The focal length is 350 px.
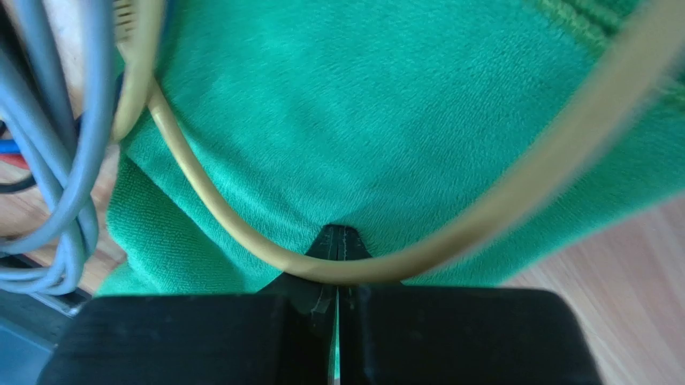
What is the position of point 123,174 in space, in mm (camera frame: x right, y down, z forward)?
(-84, -7, 134)

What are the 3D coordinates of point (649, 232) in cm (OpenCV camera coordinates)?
(10.8, 1.4, 11.8)

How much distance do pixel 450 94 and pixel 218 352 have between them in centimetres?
8.6

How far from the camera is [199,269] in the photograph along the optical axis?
0.512 feet

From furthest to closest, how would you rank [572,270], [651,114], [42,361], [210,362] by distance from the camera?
[42,361] → [572,270] → [651,114] → [210,362]

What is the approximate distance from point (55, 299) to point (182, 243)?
22.0 cm

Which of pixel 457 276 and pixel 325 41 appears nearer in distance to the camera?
pixel 325 41

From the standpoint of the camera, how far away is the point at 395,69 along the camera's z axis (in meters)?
0.09

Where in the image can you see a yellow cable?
(221, 212)

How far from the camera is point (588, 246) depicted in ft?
0.42

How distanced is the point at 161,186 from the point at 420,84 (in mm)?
108

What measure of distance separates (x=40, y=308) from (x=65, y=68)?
264 mm

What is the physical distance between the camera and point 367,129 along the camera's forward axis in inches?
4.16

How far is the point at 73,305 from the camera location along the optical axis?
282 millimetres

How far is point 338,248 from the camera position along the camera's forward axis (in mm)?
112

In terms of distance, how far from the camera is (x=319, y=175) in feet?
0.40

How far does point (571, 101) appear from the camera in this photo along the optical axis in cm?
8.8

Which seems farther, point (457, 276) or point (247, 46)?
point (457, 276)
